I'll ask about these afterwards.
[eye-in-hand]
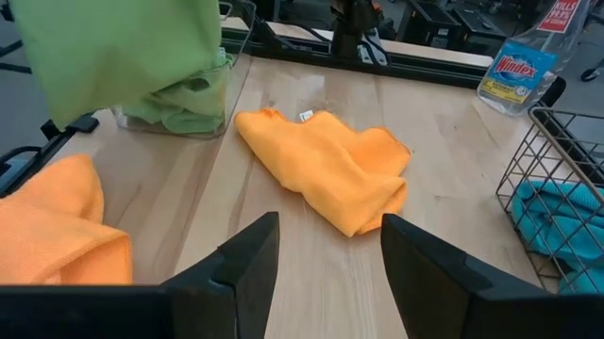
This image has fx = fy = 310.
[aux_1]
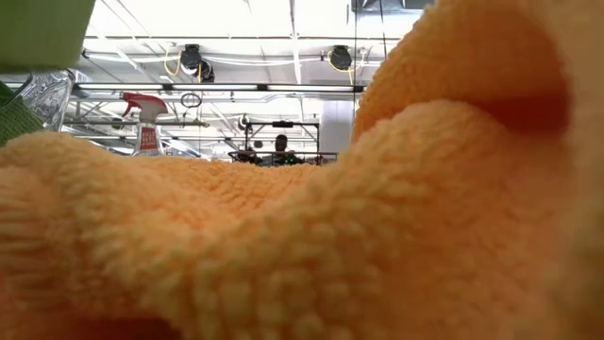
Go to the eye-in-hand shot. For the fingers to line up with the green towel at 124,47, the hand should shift 168mm left.
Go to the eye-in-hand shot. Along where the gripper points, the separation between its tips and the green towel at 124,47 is 191mm.
